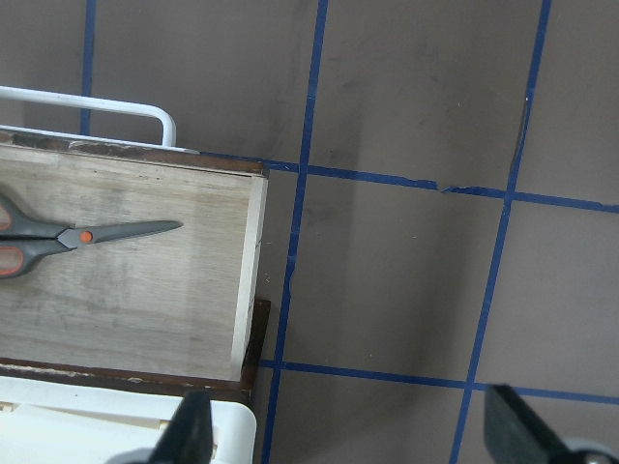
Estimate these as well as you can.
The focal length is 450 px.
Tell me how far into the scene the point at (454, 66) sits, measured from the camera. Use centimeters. 48.4 centimeters
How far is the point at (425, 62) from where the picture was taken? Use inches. 19.0 inches
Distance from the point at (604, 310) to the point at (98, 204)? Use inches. 22.3 inches
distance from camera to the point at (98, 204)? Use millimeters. 383 millimeters
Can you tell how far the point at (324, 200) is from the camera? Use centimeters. 50.8 centimeters
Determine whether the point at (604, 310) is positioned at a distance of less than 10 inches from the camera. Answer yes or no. No
